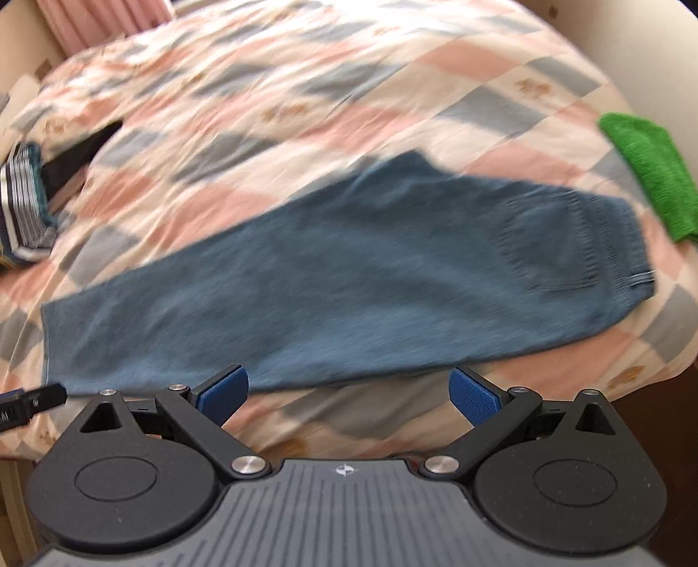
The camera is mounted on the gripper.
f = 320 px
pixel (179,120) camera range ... 56 centimetres
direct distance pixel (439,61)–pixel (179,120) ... 54 centimetres
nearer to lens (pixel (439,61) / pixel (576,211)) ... Pixel (576,211)
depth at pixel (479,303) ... 34 centimetres
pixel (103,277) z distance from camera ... 41 centimetres
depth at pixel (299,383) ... 33 centimetres
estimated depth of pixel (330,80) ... 52 centimetres
